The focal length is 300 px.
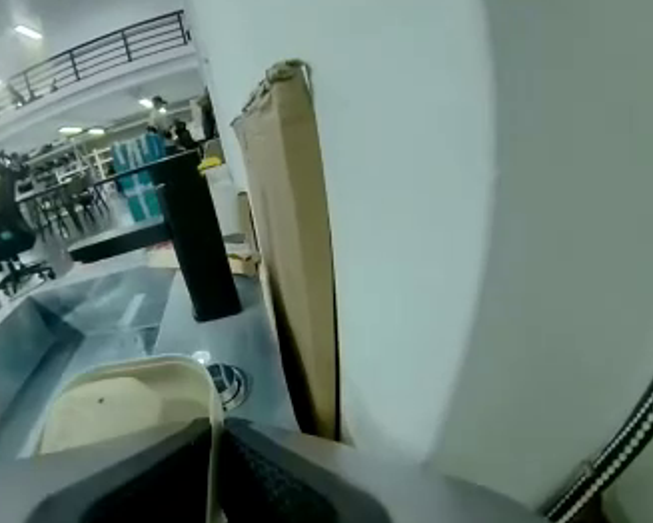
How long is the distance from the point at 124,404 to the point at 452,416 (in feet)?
0.393

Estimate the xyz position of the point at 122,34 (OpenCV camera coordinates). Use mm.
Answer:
(-3265, -4175, 3733)

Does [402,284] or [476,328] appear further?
[402,284]

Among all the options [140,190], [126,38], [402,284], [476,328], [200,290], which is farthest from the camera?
[126,38]

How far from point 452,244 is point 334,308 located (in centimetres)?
11.6

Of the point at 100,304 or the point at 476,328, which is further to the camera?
the point at 100,304

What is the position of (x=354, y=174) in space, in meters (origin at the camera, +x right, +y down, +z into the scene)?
(0.011, -0.030, 0.107)

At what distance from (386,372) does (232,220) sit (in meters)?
1.237

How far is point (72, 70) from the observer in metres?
3.592

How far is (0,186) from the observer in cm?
142.2

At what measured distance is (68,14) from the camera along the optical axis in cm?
307.1

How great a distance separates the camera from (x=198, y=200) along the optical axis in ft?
0.834

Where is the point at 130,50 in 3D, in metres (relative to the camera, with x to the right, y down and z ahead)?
(-3.219, -3.940, 3.963)

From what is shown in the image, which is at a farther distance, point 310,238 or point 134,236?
point 134,236

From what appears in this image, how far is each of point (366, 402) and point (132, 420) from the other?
0.366 ft

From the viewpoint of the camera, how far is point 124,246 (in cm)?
24.6

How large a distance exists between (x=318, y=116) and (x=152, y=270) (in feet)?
1.505

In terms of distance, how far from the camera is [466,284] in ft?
0.217

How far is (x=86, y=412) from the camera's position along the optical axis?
92 mm

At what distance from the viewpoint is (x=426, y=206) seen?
0.240 ft

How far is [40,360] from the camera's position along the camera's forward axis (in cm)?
39.1

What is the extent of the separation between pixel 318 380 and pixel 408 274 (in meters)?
0.145

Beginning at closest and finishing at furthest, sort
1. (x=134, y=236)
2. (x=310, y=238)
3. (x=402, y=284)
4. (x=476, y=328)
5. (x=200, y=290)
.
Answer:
(x=476, y=328)
(x=402, y=284)
(x=310, y=238)
(x=134, y=236)
(x=200, y=290)
